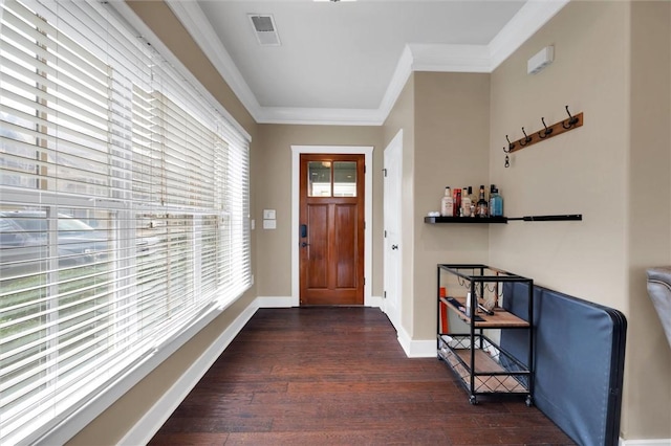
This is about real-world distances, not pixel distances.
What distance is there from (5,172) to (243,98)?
2.55 metres

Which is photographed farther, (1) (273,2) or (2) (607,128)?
(1) (273,2)

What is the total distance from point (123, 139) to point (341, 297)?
3123 millimetres

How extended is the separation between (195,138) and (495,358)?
2953 millimetres

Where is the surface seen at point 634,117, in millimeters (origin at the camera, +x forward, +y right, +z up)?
(1354, 1444, 508)

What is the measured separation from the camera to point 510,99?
222cm

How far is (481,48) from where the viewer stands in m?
2.38

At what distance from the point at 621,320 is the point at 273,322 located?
2.93 meters

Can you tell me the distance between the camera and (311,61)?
261 centimetres

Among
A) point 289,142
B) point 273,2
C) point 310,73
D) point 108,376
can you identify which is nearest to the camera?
point 108,376

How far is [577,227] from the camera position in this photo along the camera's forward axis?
5.32 ft

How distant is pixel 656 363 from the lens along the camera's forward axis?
139cm

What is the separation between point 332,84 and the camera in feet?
9.99

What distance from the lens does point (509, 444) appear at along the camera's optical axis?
1.53 m

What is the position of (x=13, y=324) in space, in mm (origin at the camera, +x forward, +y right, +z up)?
(897, -1031, -323)

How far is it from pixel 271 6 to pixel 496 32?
1741 mm

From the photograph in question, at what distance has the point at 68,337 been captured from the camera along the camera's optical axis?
3.69 feet

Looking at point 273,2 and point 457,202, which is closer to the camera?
point 273,2

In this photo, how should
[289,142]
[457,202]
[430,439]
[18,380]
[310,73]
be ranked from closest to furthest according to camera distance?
[18,380]
[430,439]
[457,202]
[310,73]
[289,142]

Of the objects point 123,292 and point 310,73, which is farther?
point 310,73

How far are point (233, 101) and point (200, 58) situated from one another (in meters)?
0.74

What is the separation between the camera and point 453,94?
2443 millimetres

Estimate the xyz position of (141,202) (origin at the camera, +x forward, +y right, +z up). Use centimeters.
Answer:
(147, -102, 11)
